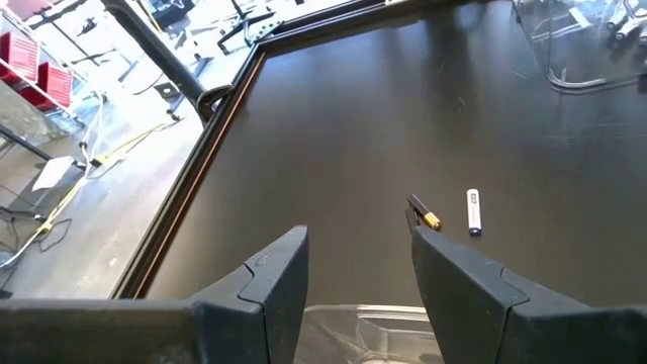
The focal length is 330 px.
Q1. How far are the point at (55, 187) and the point at (273, 35) from each other?
A) 326.8 cm
B) 220.4 cm
A1. A

Q2. So is the point at (55, 187) further from the camera than 530 cm, would you say?
A) No
B) Yes
A2. A

Q3. Relative to the point at (492, 183), how far back does the point at (219, 32) sit?
A) 215.9 cm
B) 322.0 cm
A3. B

Q4. Camera-to-point at (144, 296) range?
A) 21.3 cm
B) 10.9 cm
C) 81.7 cm
D) 41.7 cm
A4. D

Q5. What's the distance from my viewpoint to the point at (273, 35)?
A) 106.0 cm
B) 161.1 cm
C) 244.8 cm
D) 69.8 cm
A5. D

Q6. Give me the range from the camera to the point at (486, 107).
A) 61.0 cm
B) 23.0 cm
C) 37.4 cm
D) 14.1 cm
A6. C

